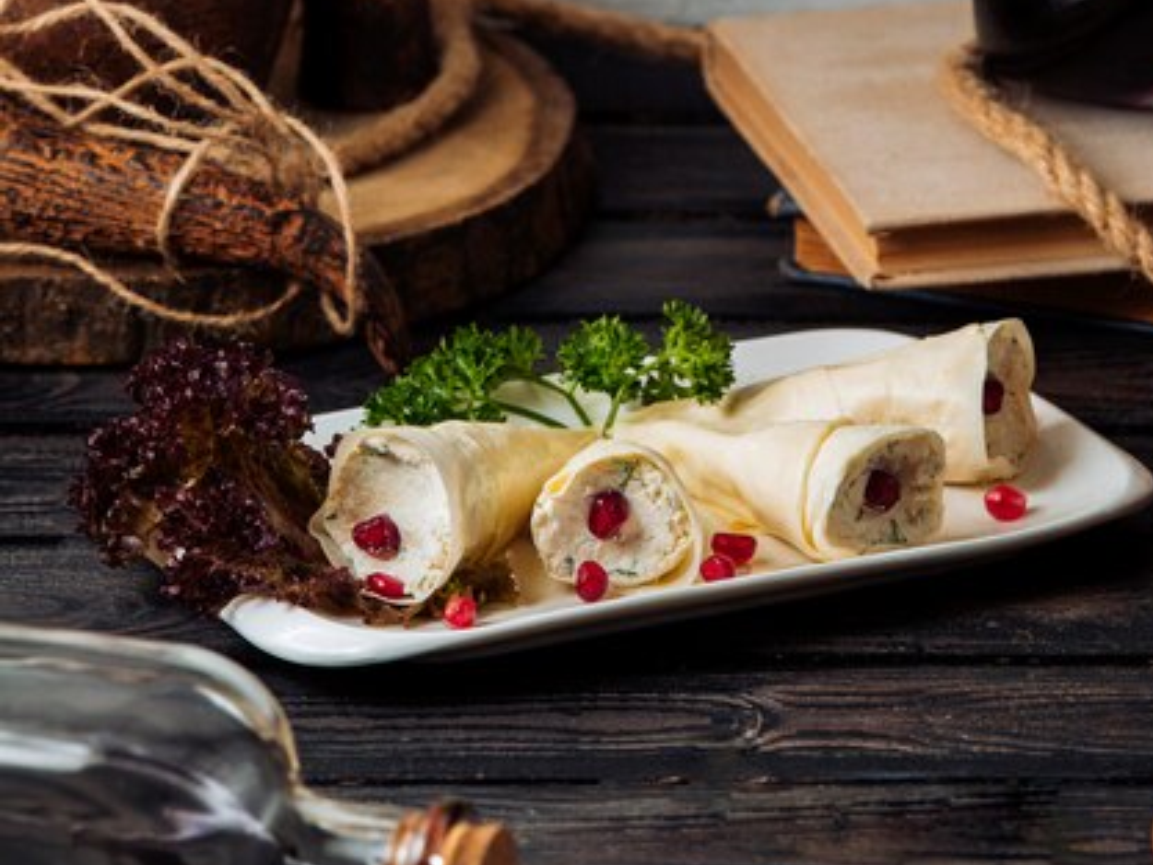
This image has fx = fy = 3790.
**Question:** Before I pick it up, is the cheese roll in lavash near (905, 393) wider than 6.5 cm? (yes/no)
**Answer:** no

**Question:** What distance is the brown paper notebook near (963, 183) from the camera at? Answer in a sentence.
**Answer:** It's roughly 104.1 cm from the lens.

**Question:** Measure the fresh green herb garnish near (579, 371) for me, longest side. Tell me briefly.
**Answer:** Roughly 9.1 cm at its longest.

